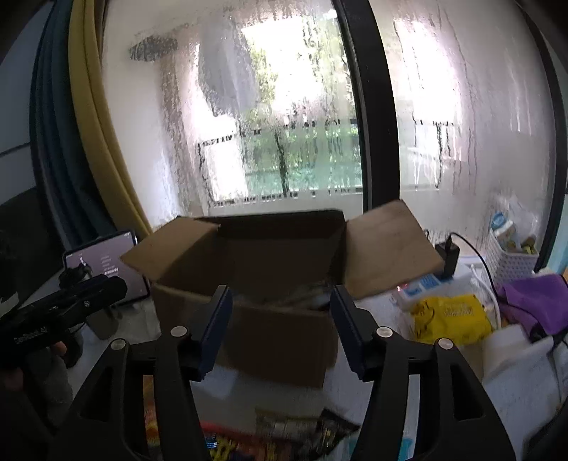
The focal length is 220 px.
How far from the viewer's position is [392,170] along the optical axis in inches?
15.53

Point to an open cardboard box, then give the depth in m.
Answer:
[277, 340], 0.221 m

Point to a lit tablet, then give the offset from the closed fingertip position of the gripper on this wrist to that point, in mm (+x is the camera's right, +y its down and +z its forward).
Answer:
[107,270], offset (-428, 56, 268)

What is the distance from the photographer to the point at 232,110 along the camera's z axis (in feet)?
1.429

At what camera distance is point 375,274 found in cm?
22.2

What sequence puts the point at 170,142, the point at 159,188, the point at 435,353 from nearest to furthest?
the point at 435,353, the point at 170,142, the point at 159,188

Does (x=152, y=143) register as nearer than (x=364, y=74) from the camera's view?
No

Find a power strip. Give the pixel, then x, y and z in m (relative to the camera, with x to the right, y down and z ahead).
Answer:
(433, 287), at (0.275, 0.102, 0.319)

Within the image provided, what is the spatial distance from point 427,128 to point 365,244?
0.313 meters

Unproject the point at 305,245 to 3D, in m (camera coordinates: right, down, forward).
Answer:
(0.046, 0.027, 0.440)

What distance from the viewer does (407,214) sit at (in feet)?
0.953

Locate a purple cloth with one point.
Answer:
(533, 301)

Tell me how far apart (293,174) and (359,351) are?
45.1 centimetres

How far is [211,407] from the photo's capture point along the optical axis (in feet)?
0.706

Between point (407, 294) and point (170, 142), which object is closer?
point (407, 294)

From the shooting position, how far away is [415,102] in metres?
0.333

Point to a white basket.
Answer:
(511,255)

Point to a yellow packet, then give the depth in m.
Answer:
(451,319), 0.209 m

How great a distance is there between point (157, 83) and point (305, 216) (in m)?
0.533

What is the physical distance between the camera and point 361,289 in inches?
8.39

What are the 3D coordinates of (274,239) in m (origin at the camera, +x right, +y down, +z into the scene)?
(-0.018, 0.016, 0.453)

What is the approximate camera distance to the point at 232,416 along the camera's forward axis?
8.03 inches

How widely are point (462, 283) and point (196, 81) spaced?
0.730 meters
